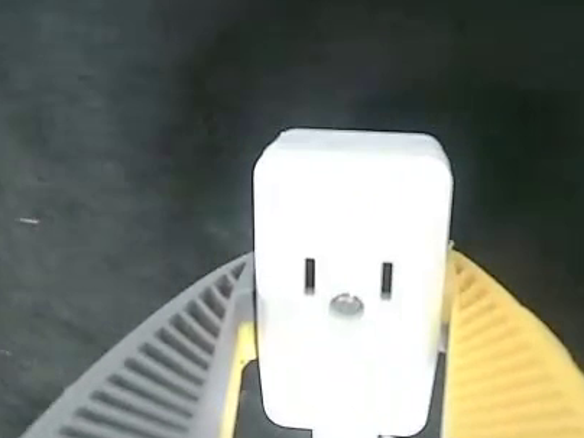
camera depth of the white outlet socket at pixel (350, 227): 10.6 centimeters
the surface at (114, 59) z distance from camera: 13.4 centimeters
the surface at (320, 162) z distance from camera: 10.4 centimeters
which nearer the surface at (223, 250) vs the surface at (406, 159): the surface at (406, 159)
